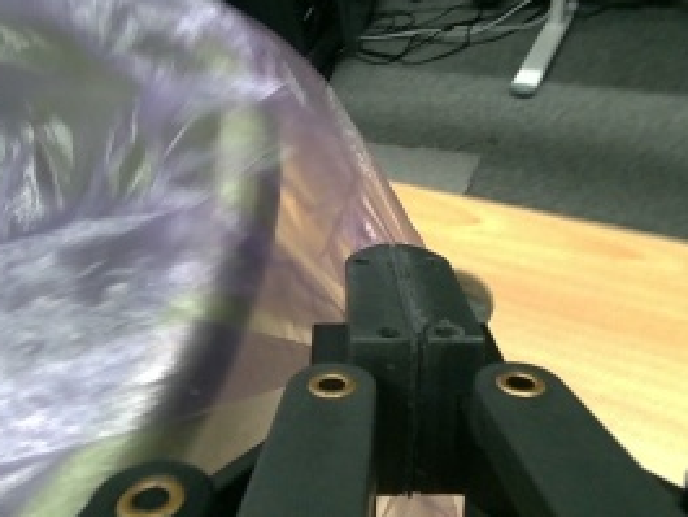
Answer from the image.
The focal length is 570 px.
**Question:** i need the depth for the surface at (453, 294)
In inches, please. No need to be exact.
**Answer:** 4 in

**Question:** So how far away from us is the surface at (497, 107) in this picture in inches? No need to be exact.
**Answer:** 59 in

**Question:** What's the depth to the surface at (369, 346) in inches? No need to be exact.
**Answer:** 3 in

